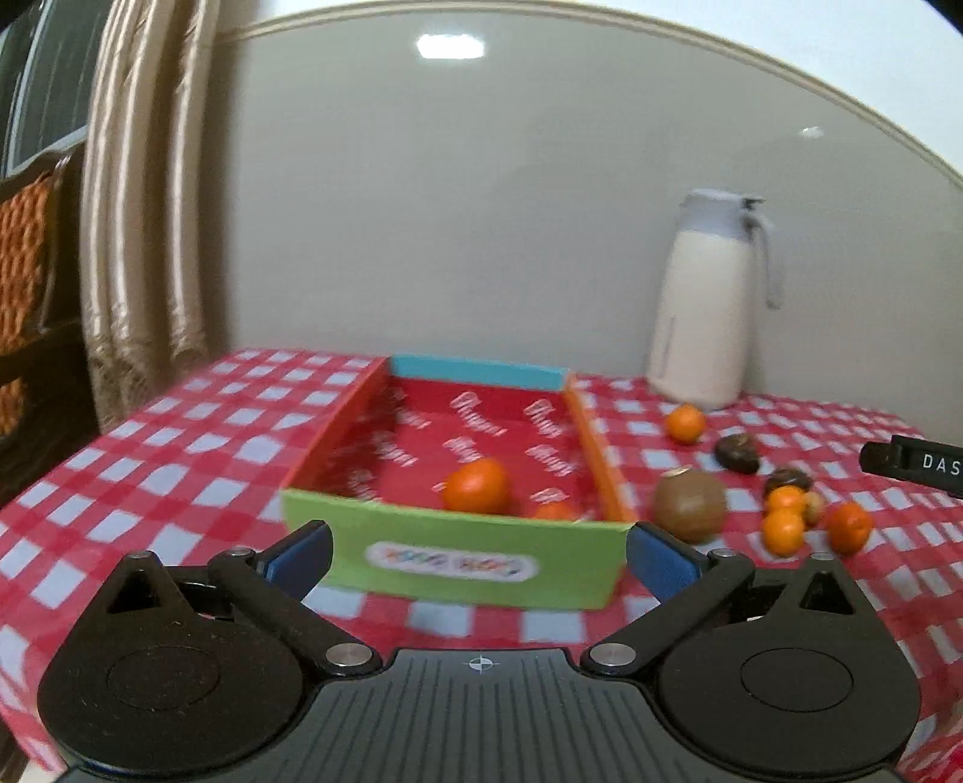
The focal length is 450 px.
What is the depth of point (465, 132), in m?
0.520
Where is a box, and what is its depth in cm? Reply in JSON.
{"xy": [419, 417], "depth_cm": 41.4}
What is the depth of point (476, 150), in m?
0.529
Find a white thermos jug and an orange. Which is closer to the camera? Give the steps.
White thermos jug: at (703, 324), depth ≈ 46.6 cm
Orange: at (479, 488), depth ≈ 25.6 cm
Comparison: 25.6 < 46.6
Answer: orange
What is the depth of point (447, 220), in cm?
56.8
